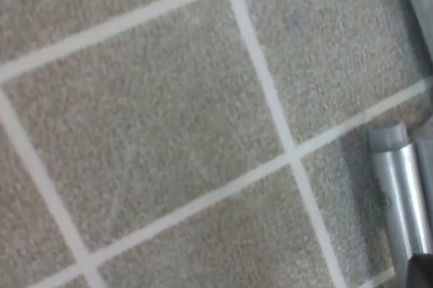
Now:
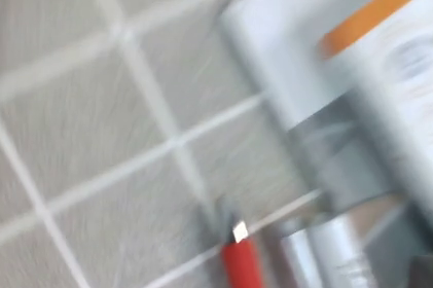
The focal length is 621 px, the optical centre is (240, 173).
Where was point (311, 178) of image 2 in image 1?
[427, 59]
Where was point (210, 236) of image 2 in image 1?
[267, 142]
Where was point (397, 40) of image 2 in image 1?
out of view
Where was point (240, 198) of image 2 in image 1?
[321, 81]
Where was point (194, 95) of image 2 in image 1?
out of view
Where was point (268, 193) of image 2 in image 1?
[364, 78]
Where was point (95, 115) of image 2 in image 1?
out of view
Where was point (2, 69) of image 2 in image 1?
out of view
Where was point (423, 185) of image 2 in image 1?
out of view
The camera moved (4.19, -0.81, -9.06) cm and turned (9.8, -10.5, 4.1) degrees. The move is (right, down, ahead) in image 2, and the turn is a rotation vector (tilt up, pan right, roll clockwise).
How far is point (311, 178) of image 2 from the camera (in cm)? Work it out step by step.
In image 1: (427, 59)
Lens distortion: small
Corrected for the turn = (427, 59) rotated by (-9.8, 10.5, -4.1) degrees = (549, 144)
Shift in x = 549 − 311 = 238 px
Pixels from centre = 549 − 240 = 309 px
Depth = (focal length × move right − pixels from centre × move ahead) / shift = (621 × 4.19 − 309 × (-9.06)) / 238 = (2601.99 − (-2799.54)) / 238 = 5401.53 / 238 = 22.7 cm
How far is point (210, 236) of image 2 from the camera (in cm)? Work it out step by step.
In image 1: (267, 142)
Lens distortion: small
Corrected for the turn = (267, 142) rotated by (-9.8, 10.5, -4.1) degrees = (385, 243)
Shift in x = 385 − 210 = 175 px
Pixels from centre = 385 − 240 = 145 px
Depth = (focal length × move right − pixels from centre × move ahead) / shift = (621 × 4.19 − 145 × (-9.06)) / 175 = (2601.99 − (-1313.7)) / 175 = 3915.69 / 175 = 22.4 cm
